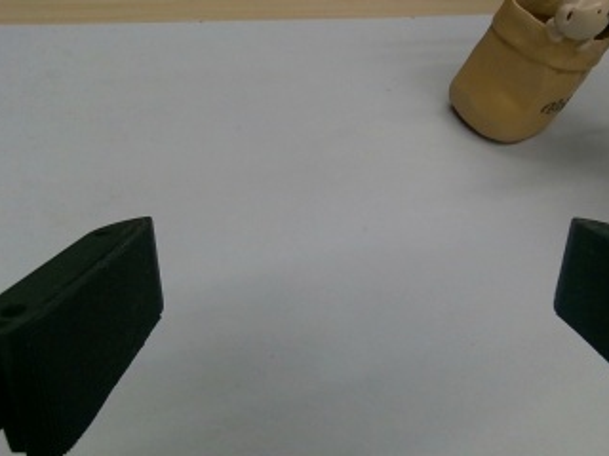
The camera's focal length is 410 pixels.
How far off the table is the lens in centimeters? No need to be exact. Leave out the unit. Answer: 17
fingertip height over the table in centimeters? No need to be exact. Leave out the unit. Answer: 8
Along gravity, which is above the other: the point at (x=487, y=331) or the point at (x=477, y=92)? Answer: point at (x=477, y=92)
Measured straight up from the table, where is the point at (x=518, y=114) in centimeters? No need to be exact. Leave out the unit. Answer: 2
